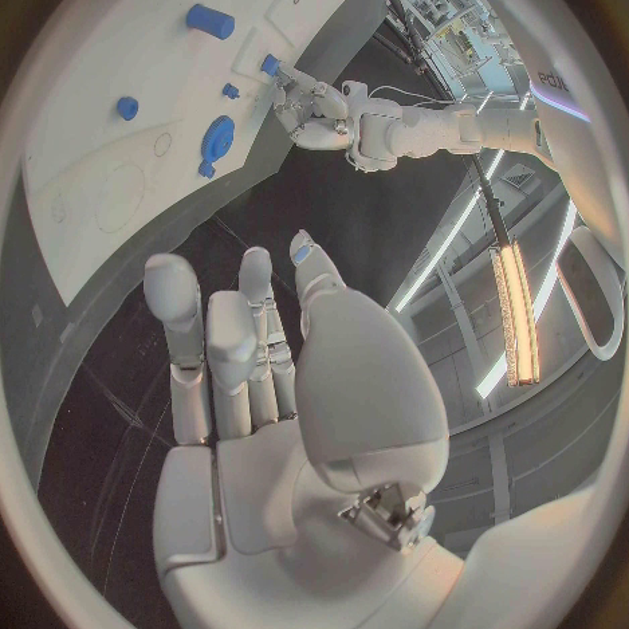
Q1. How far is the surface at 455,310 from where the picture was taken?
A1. Close to 198.6 cm.

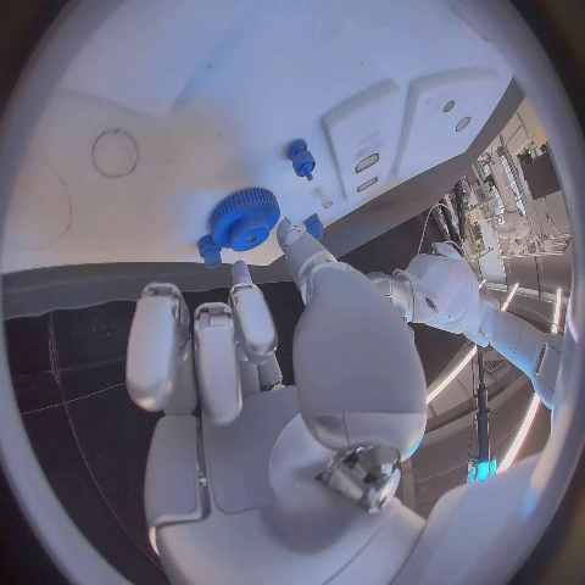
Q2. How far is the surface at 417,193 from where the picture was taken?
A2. Close to 24.2 cm.

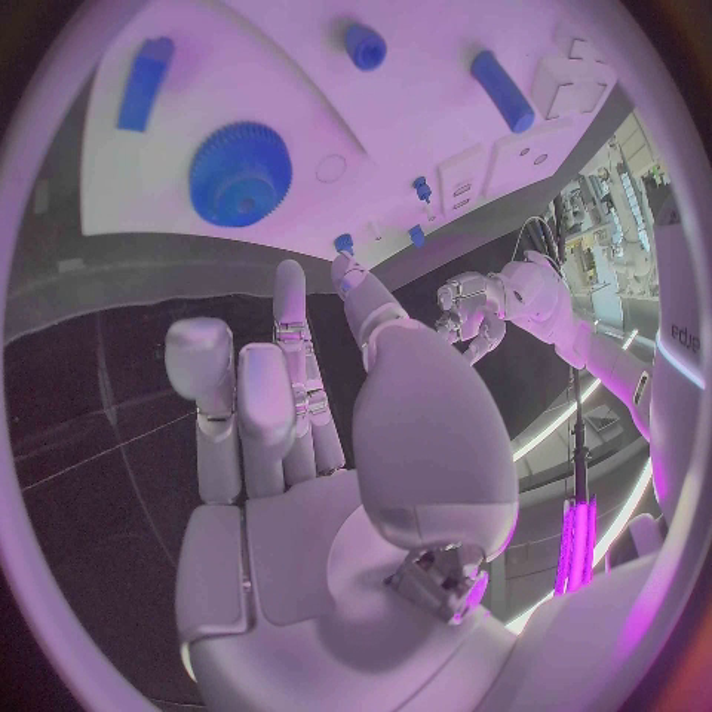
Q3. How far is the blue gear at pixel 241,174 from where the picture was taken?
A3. Close to 7.5 cm.

